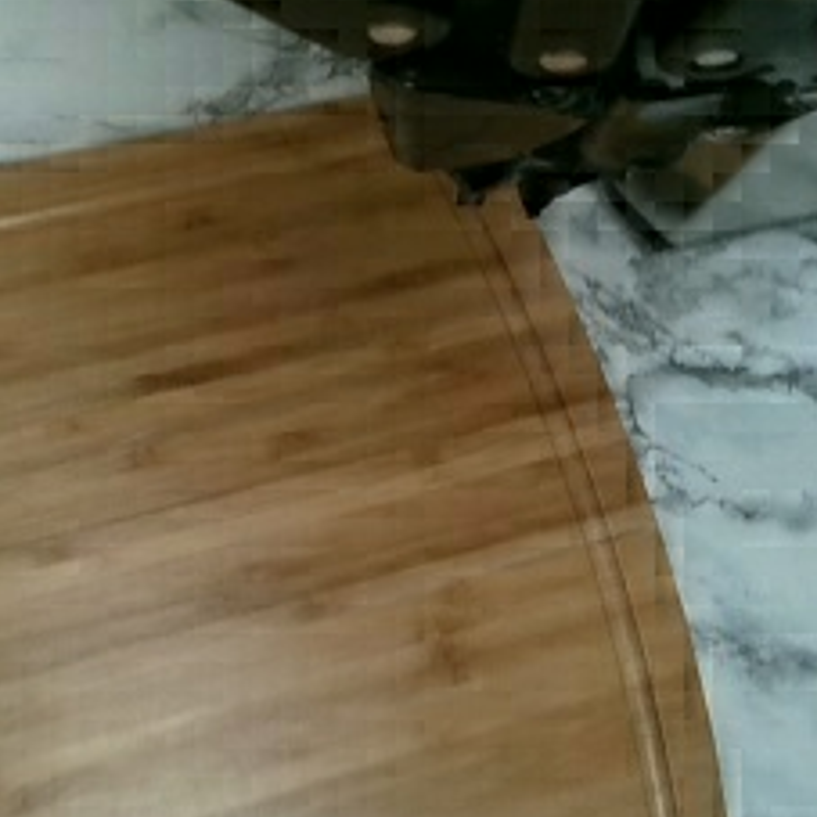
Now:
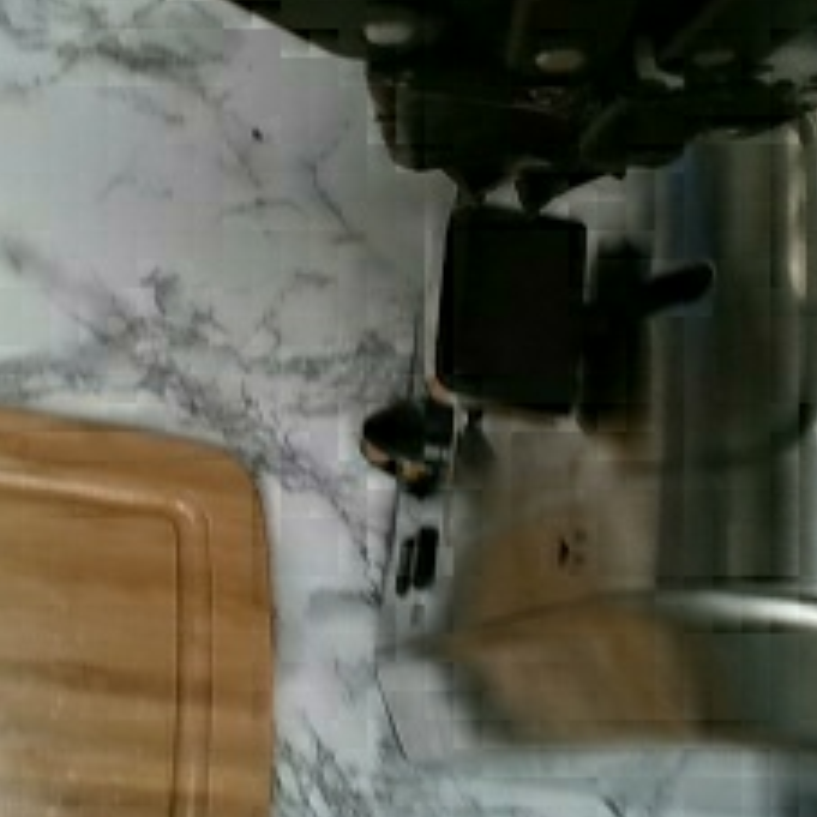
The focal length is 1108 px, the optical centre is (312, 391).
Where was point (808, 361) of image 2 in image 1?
out of view
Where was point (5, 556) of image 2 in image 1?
[312, 216]
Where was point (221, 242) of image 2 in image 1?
out of view
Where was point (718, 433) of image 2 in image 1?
out of view
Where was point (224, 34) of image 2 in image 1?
out of view
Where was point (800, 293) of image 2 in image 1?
out of view
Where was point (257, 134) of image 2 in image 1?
out of view
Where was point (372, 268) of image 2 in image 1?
out of view
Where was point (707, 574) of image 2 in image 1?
out of view
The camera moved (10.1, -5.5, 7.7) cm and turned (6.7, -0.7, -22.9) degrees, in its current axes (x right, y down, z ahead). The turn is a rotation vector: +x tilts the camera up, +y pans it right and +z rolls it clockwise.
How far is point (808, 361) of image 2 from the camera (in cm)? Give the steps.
In image 1: out of view, so can't triangulate
Depth ~ 17.4 cm
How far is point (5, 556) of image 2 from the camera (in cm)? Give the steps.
In image 1: (312, 216)
Lens distortion: small
Corrected for the turn = (312, 216) rotated by (-6.7, 0.7, 22.9) degrees = (367, 360)
Shift in x = 367 - 5 = 362 px
Pixels from centre = 367 - 312 = 55 px
Depth = (focal length * move right - pixels from centre * move ahead) / shift = (1108 * 10.1 - 55 * 7.7) / 362 = (11190.8 - 423.5) / 362 = 10767.3 / 362 = 29.7 cm
